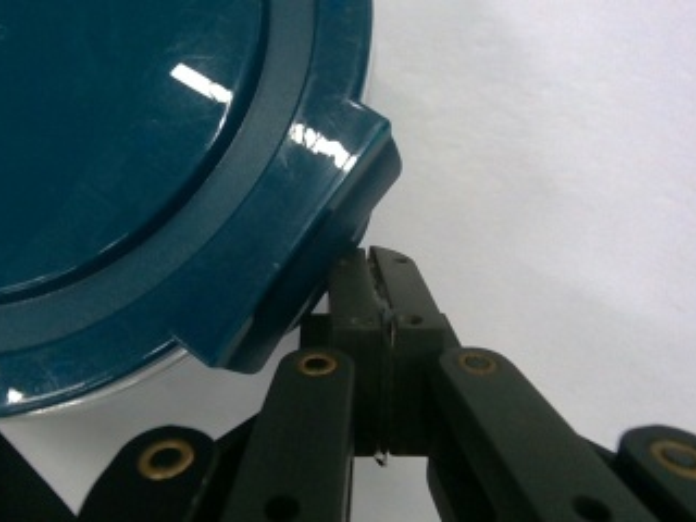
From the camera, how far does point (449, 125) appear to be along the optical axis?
0.154 metres

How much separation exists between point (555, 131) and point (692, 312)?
6.5cm

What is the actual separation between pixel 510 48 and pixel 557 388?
4.28 inches

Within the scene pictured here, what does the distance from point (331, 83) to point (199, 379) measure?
103 mm

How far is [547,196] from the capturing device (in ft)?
0.482

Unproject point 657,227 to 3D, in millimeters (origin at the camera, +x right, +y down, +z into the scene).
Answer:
(91, -10, 142)

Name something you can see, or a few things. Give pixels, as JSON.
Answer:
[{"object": "container", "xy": [88, 164]}]

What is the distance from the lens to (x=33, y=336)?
0.084 m

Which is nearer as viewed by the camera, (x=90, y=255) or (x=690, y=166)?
(x=90, y=255)

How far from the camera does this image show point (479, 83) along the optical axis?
15.7cm

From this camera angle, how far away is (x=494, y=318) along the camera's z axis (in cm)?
14.1

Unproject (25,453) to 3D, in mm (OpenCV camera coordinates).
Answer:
(-106, 63, 149)

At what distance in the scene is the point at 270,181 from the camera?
0.084 meters

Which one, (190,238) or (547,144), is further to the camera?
(547,144)

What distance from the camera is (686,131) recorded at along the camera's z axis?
147 mm

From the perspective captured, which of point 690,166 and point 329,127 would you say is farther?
point 690,166

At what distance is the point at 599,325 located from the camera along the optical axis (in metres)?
0.138

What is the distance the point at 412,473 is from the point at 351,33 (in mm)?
115
